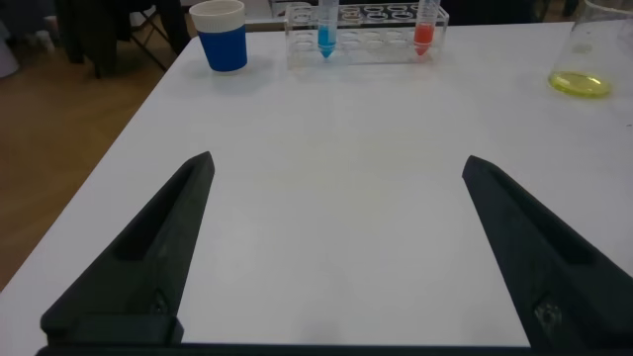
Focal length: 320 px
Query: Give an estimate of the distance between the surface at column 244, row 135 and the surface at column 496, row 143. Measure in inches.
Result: 11.3 in
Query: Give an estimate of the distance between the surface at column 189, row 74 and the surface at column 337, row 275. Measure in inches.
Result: 16.1 in
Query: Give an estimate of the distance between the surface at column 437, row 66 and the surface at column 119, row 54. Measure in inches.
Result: 104.3 in
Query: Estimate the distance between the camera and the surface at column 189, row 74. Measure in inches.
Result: 19.7 in
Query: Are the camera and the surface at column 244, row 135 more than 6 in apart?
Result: yes
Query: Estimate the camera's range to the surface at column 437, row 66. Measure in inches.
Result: 19.5 in
